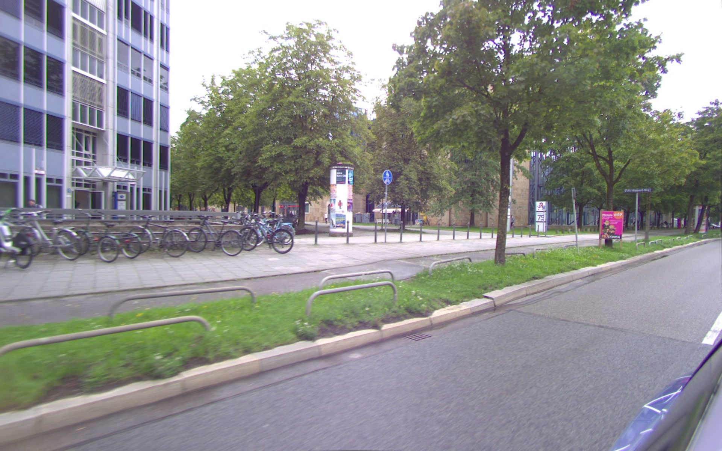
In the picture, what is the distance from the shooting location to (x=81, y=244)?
8556 millimetres

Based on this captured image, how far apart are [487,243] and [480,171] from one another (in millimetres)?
23274

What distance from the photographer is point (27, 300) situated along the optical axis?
5.39 meters

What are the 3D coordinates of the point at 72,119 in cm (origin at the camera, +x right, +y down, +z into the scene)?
(-1712, -589, 2252)

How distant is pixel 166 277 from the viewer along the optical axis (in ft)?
23.9

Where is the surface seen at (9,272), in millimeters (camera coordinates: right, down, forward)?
(-6508, 923, 7010)

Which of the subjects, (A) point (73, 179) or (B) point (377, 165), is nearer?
(A) point (73, 179)

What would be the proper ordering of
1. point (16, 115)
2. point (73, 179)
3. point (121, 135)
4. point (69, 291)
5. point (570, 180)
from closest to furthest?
point (69, 291) < point (16, 115) < point (73, 179) < point (121, 135) < point (570, 180)

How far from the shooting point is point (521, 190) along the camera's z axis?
2072 inches

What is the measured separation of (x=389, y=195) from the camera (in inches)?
1362

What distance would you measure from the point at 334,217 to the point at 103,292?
1605cm

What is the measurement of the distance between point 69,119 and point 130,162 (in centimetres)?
500

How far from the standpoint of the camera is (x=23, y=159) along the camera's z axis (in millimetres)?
19560

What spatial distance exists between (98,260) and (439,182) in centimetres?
2494

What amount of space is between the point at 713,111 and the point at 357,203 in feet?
145

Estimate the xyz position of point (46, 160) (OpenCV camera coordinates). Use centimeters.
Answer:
(-1721, -326, 2077)

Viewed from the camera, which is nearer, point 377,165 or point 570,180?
point 377,165

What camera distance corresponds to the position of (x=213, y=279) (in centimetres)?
746

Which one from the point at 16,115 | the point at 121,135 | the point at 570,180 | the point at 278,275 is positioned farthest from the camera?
the point at 570,180

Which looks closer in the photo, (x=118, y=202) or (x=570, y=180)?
(x=118, y=202)

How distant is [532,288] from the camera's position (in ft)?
26.7

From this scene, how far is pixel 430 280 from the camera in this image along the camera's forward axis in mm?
8202

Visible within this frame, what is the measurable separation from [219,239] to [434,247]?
26.2 feet
